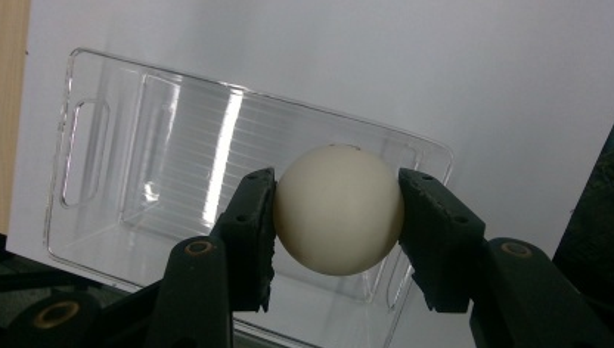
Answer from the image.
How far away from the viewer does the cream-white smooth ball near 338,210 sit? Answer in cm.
7.6 cm.

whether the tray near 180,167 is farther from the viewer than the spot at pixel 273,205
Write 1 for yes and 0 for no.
1

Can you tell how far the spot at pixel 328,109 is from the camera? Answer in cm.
27.3 cm.

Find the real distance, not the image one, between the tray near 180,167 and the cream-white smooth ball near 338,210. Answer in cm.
25.5 cm.

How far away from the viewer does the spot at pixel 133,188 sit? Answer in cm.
30.9 cm.

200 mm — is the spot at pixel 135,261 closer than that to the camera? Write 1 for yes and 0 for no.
0

